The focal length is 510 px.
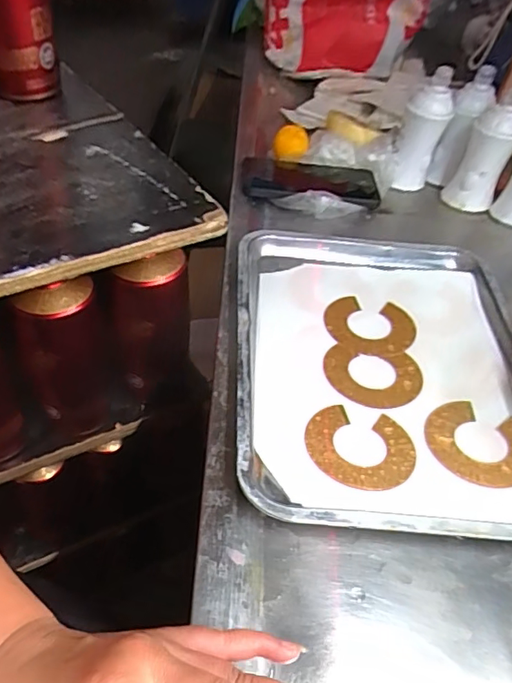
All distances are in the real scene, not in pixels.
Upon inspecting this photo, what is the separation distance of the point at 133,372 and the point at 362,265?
0.878ft

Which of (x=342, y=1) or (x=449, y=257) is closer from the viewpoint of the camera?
(x=449, y=257)

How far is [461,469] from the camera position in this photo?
40.6 cm

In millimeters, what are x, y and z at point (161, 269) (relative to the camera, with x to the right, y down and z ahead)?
(-92, -56, 496)

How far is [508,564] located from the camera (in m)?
0.35

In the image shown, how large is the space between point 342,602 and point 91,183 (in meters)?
0.42

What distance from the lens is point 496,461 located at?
0.41 meters

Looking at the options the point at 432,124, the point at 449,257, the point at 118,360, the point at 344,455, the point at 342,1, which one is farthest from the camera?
the point at 342,1

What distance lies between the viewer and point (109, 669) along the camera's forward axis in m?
0.18

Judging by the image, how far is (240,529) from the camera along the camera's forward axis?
328mm

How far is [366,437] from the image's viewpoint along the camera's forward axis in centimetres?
41.4

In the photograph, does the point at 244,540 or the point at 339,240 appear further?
the point at 339,240

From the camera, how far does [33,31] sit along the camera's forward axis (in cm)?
61.9

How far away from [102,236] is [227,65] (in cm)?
97.2

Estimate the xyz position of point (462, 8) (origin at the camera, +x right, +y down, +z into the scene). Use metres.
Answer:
(0.378, -0.602, 1.252)

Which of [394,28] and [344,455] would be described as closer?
[344,455]

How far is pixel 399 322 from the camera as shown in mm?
532

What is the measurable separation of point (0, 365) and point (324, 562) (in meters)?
0.34

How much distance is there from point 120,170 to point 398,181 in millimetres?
370

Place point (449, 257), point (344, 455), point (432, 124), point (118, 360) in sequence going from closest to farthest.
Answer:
1. point (344, 455)
2. point (118, 360)
3. point (449, 257)
4. point (432, 124)

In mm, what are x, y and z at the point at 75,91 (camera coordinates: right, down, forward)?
(-238, -298, 720)

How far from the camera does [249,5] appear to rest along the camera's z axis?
1143mm

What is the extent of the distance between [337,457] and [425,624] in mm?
131
